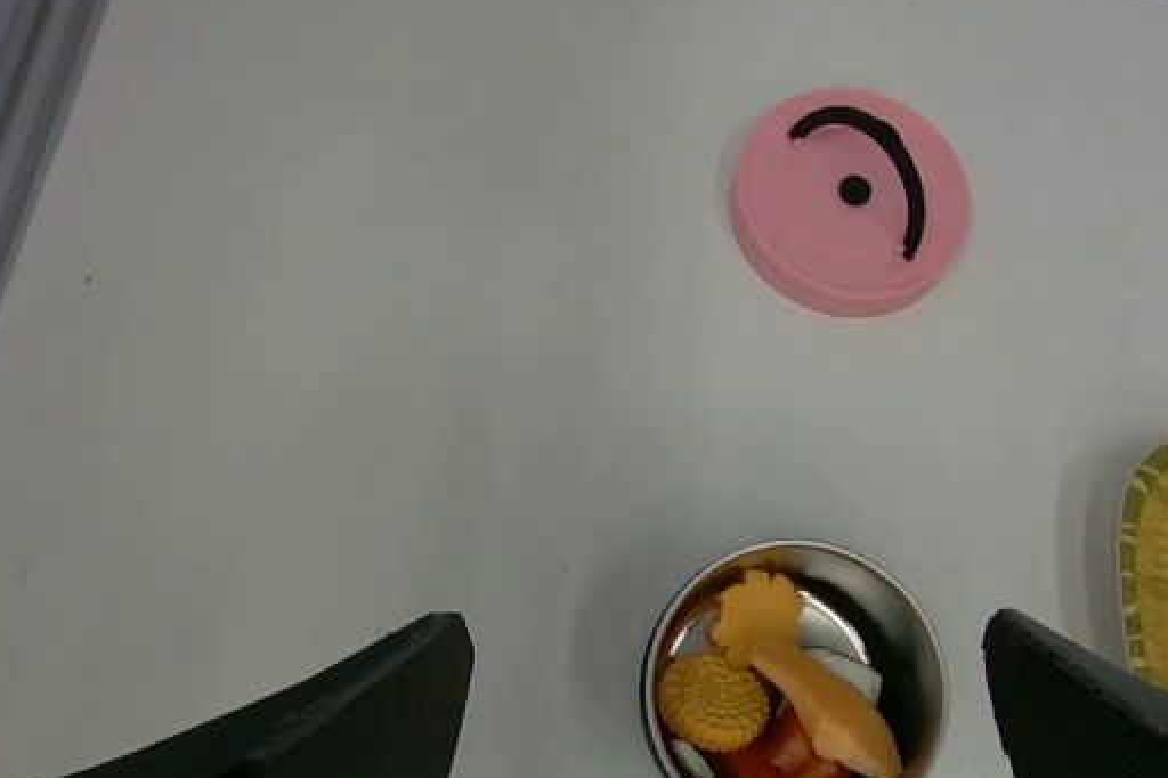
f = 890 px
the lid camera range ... 448 millimeters.
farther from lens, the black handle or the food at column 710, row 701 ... The black handle.
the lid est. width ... 119 millimeters.
